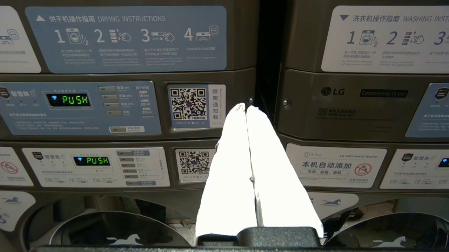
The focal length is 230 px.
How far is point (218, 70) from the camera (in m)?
0.384
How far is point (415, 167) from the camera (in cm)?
45.8
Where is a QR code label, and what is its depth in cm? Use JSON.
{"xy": [194, 158], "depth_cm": 47.7}
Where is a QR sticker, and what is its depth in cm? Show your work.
Position in the image: (187, 98)
Opposite edges: (171, 104), (206, 104)
Size in pixels = 206 - 171 = 35 px
Physical size: about 6.3 cm
Depth = focal length * physical size / size in pixels = 230 * 6.3 / 35 = 41.4 cm
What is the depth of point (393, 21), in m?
0.328
